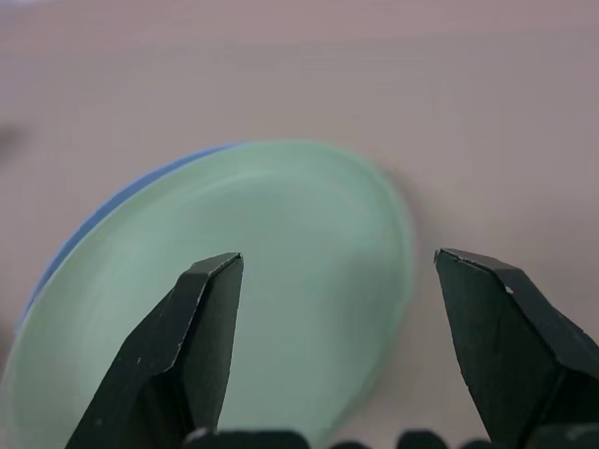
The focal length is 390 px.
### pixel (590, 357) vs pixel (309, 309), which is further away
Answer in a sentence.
Between pixel (590, 357) and pixel (309, 309), the more distant from the lens is pixel (309, 309).

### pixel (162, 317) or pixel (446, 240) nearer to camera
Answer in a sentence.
Between pixel (162, 317) and pixel (446, 240), the lens is nearest to pixel (162, 317).

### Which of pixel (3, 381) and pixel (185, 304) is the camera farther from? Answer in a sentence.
When pixel (3, 381) and pixel (185, 304) are compared by camera distance, the farther is pixel (3, 381).

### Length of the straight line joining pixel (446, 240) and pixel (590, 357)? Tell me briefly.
Straight-line distance, pixel (446, 240) to pixel (590, 357): 0.132 m.

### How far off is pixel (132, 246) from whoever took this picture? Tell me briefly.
The photo places pixel (132, 246) at a depth of 0.229 m.

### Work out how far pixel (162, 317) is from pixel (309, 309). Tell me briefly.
The estimated distance from pixel (309, 309) to pixel (162, 317) is 0.121 m.

